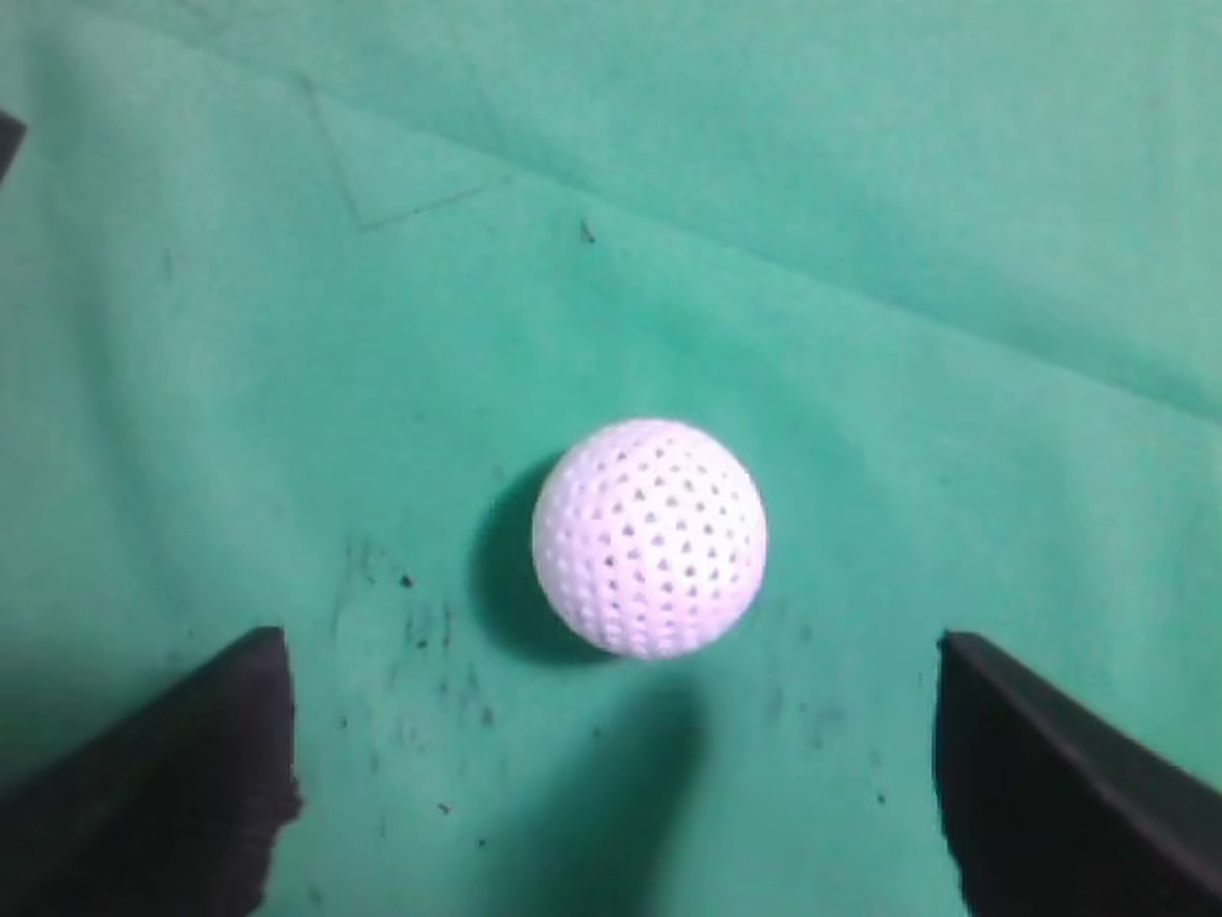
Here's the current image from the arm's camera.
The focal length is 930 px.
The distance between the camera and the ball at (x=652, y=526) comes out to 0.145 meters.
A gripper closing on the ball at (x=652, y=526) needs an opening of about 0.038 meters.
